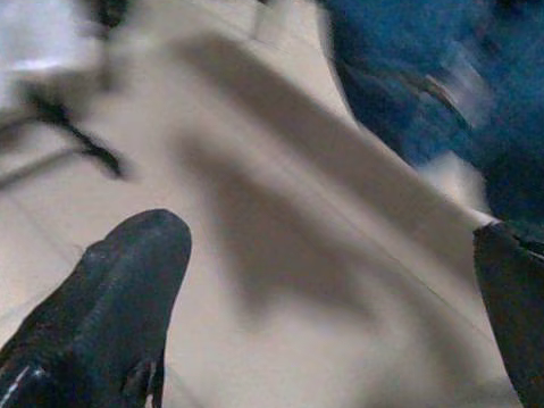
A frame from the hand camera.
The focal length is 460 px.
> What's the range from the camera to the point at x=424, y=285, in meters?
Roughly 0.989 meters from the viewpoint.
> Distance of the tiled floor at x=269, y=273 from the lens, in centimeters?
I'd say 91.4 centimeters.
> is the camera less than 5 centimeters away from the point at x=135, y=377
No
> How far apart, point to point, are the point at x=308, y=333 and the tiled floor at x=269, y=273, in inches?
Just about 5.5 inches.
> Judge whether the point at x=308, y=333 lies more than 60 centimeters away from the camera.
Yes
